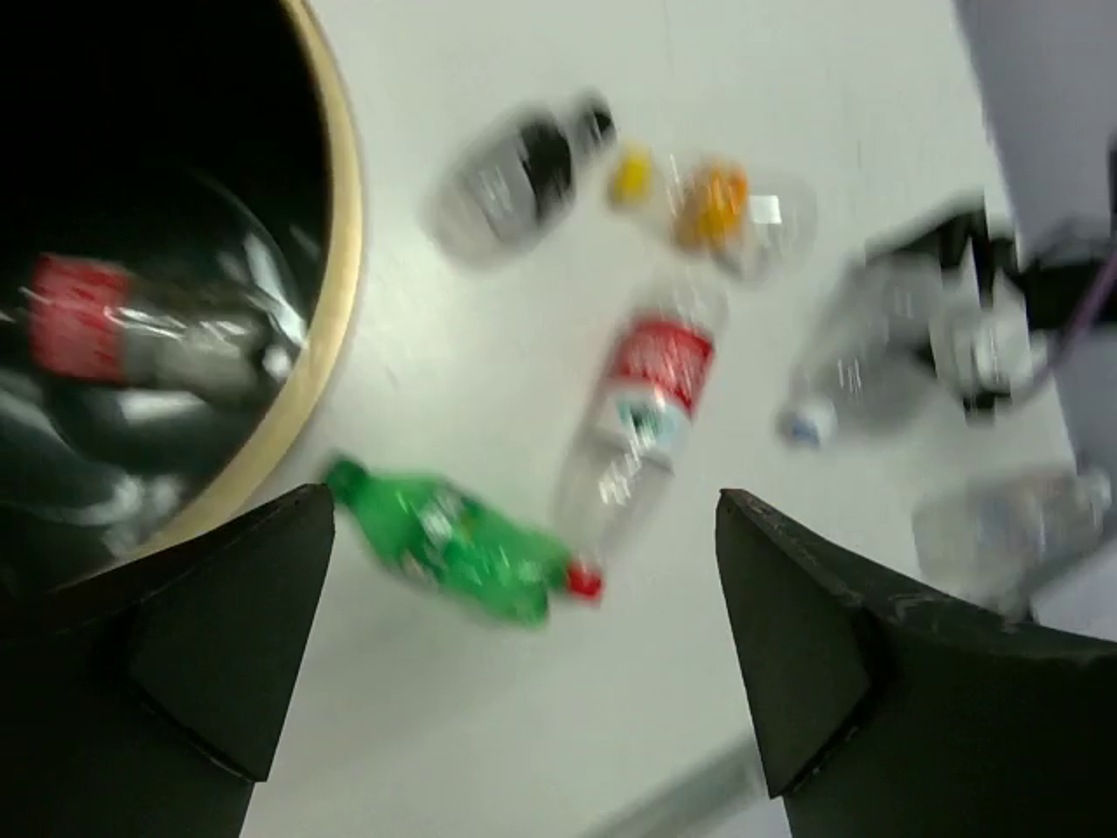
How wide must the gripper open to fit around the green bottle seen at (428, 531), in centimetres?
5.5
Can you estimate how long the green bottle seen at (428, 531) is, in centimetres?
15.2
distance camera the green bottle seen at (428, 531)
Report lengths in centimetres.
39.2
